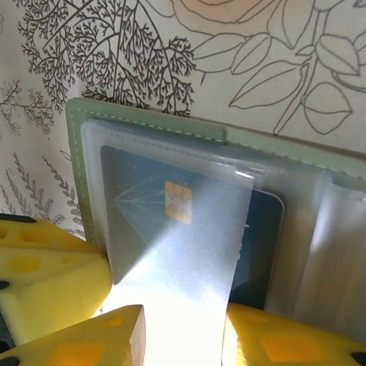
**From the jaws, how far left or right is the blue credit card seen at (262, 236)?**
0.019 m to the right

